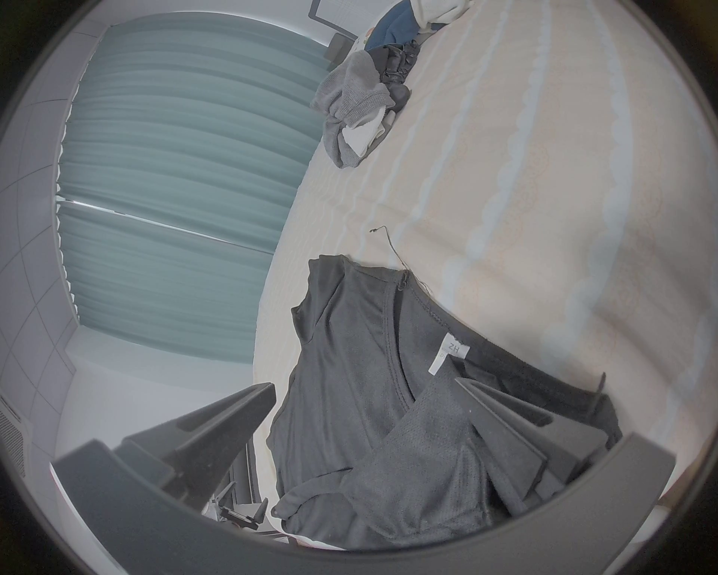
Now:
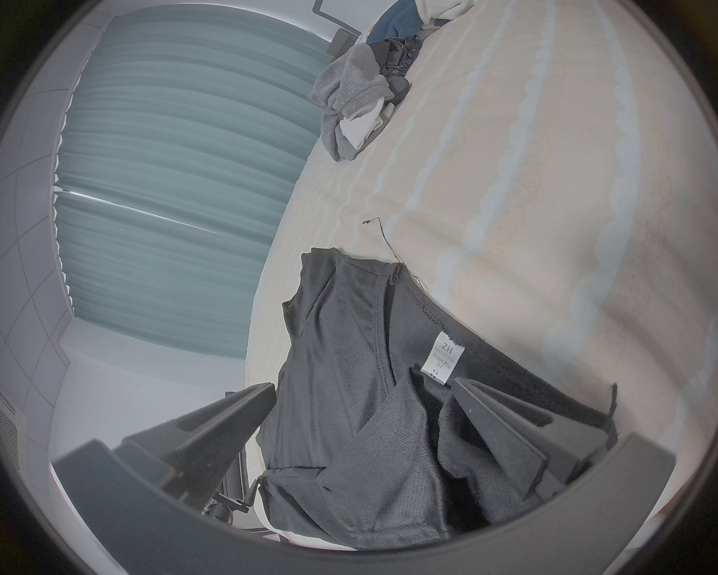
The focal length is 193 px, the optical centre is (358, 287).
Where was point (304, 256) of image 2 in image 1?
[311, 262]
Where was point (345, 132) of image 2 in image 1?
[348, 140]
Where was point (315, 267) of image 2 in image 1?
[323, 273]
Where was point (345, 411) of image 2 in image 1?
[358, 411]
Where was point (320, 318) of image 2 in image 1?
[330, 323]
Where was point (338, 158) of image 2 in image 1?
[341, 165]
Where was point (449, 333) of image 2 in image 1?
[455, 334]
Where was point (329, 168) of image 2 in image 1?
[332, 175]
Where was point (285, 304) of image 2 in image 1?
[294, 310]
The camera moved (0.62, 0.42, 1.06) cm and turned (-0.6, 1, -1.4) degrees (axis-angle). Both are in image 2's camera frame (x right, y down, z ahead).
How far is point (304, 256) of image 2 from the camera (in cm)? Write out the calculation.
In image 1: (311, 262)
Lens distortion: small
With the camera's turn undone = (311, 262) rotated by (0.6, -1, 1.4) degrees = (308, 259)
Parallax in x = 308 − 304 = 4 px, too small to triangulate
Estimated depth ≈ 37.1 cm
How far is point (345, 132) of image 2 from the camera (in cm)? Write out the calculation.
In image 1: (348, 140)
Lens distortion: too large to triangulate
Estimated depth ≈ 29.6 cm
